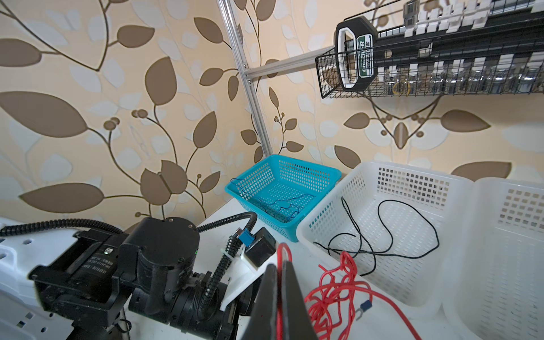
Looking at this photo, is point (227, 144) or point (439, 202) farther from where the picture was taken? point (227, 144)
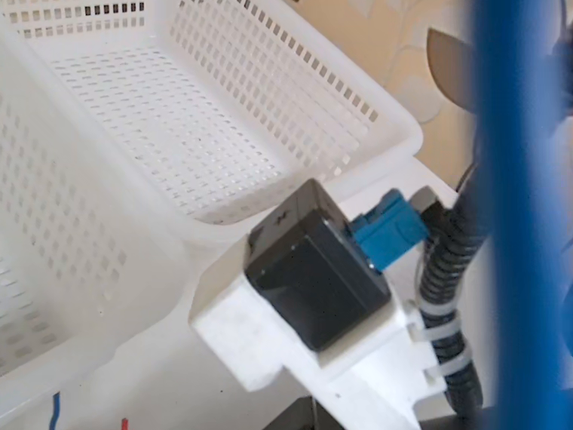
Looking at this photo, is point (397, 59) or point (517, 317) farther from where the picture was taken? point (397, 59)
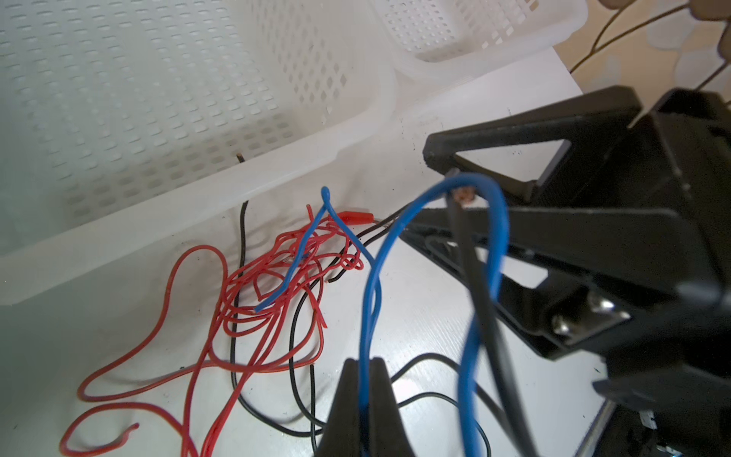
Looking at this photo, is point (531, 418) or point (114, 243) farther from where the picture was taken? point (531, 418)
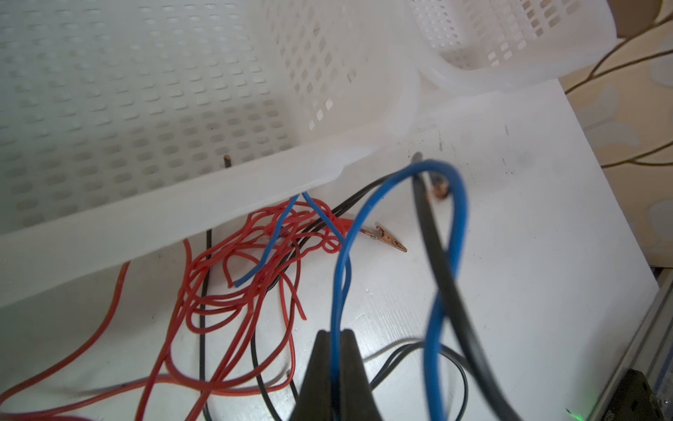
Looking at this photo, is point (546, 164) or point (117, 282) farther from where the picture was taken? point (546, 164)
